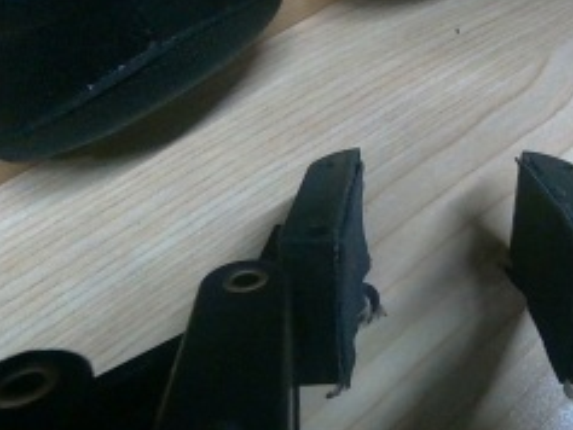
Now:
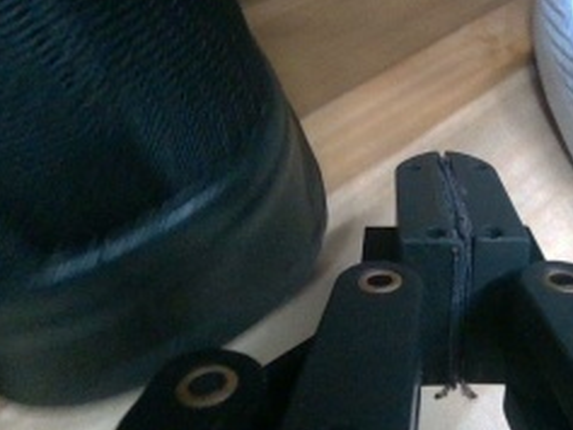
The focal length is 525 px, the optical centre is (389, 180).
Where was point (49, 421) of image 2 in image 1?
[342, 29]
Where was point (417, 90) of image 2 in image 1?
out of view
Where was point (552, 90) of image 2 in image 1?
out of view
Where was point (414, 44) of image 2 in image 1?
out of view
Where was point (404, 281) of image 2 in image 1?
on the gripper
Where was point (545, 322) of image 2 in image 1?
on the gripper
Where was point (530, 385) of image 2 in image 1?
on the gripper
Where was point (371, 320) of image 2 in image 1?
on the gripper
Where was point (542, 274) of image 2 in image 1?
on the gripper
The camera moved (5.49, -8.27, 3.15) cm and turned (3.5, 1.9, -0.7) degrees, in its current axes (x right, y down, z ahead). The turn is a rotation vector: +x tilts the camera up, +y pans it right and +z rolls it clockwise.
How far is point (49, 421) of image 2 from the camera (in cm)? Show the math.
Same point in image 1: (342, 29)
Lens distortion: small
Without the rotation = (342, 29) rotated by (-3.5, -1.9, 0.7) degrees = (327, 62)
Parallax in y = 62 - 421 = -359 px
Pixels from centre = 62 - 180 = -118 px
Depth = (focal length * move down - pixels from centre * move ahead) / parallax = (525 * (-8.27) - (-118) * 3.15) / (-359) = (-4341.75 - (-371.7)) / (-359) = -3970.05 / (-359) = 11.1 cm
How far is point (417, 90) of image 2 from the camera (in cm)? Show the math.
Same point in image 1: out of view, so can't triangulate
Estimated depth: about 16.0 cm
